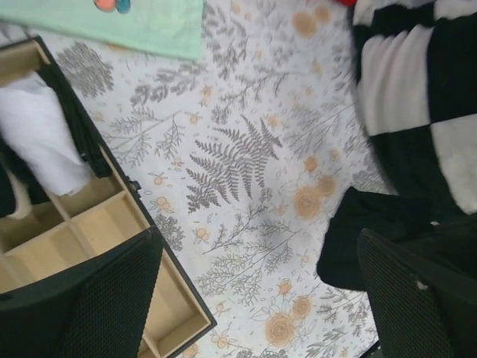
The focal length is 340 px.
How far is the cloth near [24, 105] from where the fingertips are in metres?
Answer:
Around 0.251 m.
